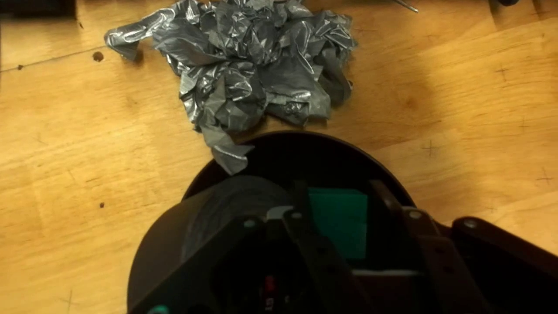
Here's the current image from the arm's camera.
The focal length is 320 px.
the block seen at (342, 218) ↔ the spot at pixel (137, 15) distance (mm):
267
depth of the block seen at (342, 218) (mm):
147
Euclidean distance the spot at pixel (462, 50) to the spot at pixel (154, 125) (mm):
289
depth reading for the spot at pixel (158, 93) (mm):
286
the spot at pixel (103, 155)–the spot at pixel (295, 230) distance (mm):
234
